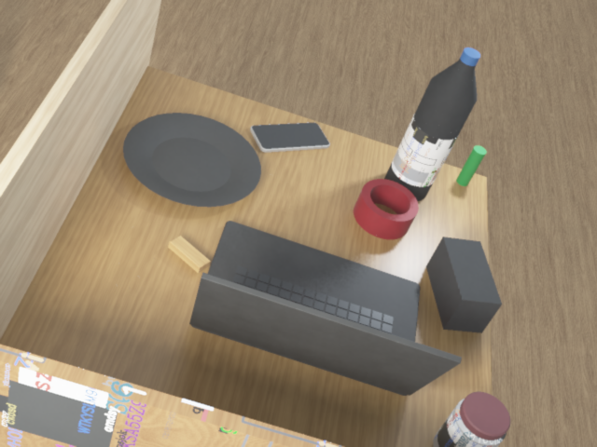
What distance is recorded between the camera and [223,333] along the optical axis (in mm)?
1244

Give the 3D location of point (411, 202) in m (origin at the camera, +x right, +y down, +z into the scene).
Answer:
(0.204, -0.038, 1.527)

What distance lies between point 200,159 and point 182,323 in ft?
1.216

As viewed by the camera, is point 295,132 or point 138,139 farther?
point 295,132

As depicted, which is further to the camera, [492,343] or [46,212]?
[492,343]

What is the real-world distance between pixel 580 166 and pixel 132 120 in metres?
2.282

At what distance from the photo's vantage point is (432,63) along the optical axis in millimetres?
3577

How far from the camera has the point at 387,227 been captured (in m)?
1.490

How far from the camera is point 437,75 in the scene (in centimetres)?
147.2

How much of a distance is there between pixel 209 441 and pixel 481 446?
41.4 cm

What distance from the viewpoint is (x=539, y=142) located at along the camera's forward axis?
3375 mm

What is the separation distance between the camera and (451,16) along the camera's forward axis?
3933mm

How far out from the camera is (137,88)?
1617 millimetres

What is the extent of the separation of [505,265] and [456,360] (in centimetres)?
177.7

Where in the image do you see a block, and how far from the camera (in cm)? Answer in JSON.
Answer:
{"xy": [188, 253], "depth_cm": 133.4}

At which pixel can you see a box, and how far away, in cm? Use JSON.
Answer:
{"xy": [463, 285], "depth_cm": 136.5}

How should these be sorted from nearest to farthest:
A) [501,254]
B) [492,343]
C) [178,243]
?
[178,243]
[492,343]
[501,254]

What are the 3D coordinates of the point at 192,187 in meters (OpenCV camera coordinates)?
(-0.182, -0.062, 1.459)

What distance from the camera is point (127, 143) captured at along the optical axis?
4.823ft
